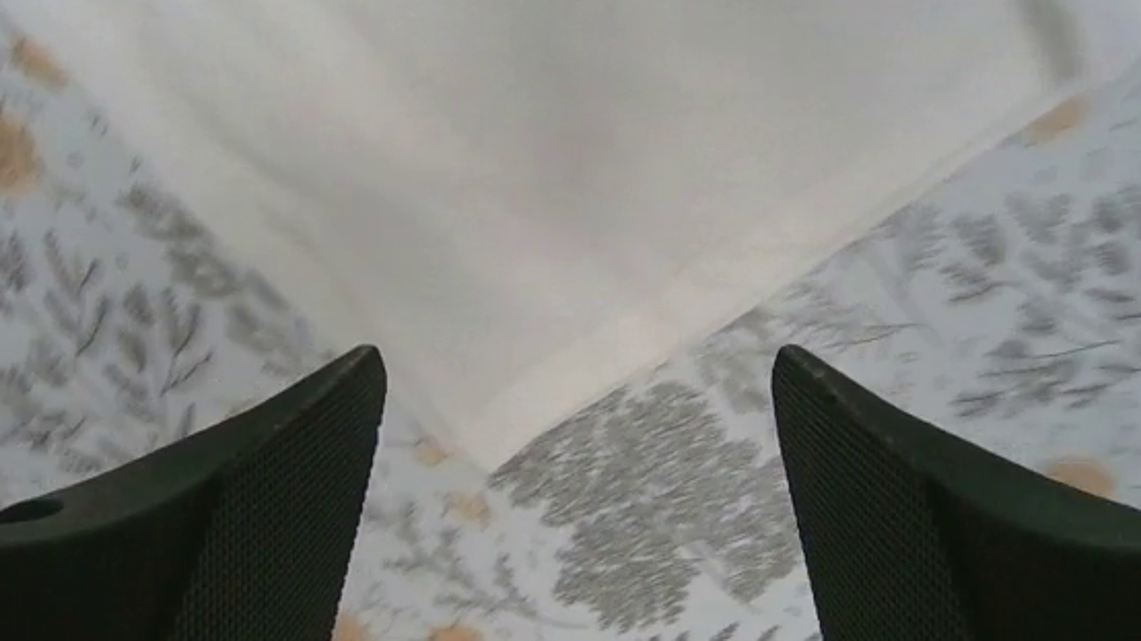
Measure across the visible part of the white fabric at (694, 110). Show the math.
Physical size ~ 29.6 cm
Endpoints: (108, 110), (1032, 110)
Size in the image = 1032 - 108 = 924 px
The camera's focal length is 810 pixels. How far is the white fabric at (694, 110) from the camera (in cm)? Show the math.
Depth = focal length * physical size / size in the image = 810 * 29.6 / 924 = 25.9 cm
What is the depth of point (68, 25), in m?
0.241
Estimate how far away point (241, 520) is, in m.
0.092
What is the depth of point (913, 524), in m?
0.090
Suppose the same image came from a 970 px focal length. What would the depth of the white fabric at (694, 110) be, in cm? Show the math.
Depth = focal length * physical size / size in the image = 970 * 29.6 / 924 = 31.1 cm
